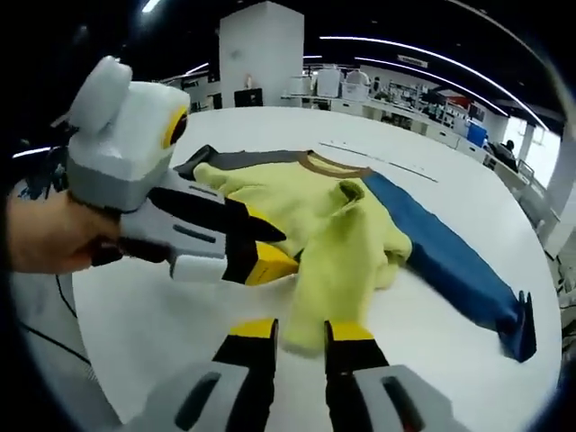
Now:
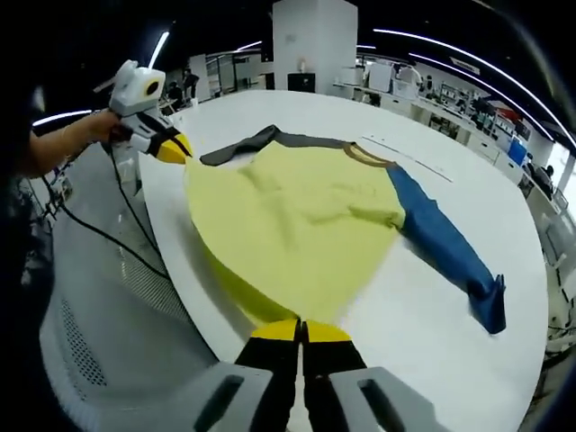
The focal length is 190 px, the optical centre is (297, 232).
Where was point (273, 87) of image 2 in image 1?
[219, 108]
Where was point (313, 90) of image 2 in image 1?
[260, 105]
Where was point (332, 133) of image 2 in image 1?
[283, 146]
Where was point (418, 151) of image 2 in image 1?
[388, 151]
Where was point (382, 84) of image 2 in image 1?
[330, 89]
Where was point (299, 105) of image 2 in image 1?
[243, 120]
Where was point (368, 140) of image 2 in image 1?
[328, 146]
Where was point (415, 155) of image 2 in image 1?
[387, 155]
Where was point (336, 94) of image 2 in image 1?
[283, 105]
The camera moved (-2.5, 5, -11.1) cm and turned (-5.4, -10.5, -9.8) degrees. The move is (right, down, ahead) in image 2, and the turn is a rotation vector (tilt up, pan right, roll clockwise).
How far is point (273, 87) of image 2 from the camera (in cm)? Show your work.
Match in image 1: (219, 108)
Lens distortion: too large to triangulate
Depth by eye ≈ 259.7 cm
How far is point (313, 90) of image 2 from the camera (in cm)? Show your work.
Match in image 1: (260, 105)
Lens distortion: too large to triangulate
Depth by eye ≈ 209.9 cm
